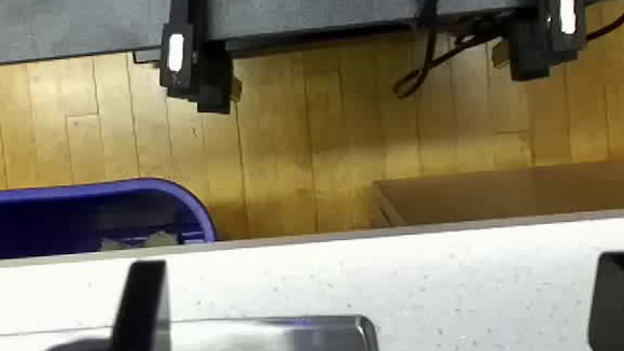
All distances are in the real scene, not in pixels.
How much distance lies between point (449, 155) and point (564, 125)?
0.171m

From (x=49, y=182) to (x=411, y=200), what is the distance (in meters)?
0.587

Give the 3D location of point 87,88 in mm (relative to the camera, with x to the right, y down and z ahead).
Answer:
(-354, -137, 1223)

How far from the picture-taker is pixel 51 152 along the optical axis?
122.9cm

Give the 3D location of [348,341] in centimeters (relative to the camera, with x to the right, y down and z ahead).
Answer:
(2.0, 9.3, 43.9)

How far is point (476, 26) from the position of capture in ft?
1.727

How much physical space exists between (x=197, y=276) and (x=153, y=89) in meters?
0.826

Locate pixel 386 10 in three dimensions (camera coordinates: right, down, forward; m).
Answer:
(0.039, -0.089, 0.437)

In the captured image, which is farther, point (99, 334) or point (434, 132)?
point (434, 132)

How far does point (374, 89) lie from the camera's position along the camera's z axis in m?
1.225

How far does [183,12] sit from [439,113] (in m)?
0.862

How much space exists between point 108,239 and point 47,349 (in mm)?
438

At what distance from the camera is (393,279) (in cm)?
44.3

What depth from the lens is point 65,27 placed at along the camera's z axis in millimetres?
441

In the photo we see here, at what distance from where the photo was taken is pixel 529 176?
45.11 inches

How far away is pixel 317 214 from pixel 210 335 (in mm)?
799

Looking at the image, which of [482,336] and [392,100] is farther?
[392,100]

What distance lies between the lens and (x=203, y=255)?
44.1 centimetres

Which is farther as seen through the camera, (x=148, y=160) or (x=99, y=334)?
(x=148, y=160)

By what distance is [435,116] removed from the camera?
1228 mm

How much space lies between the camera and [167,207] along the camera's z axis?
81.0cm
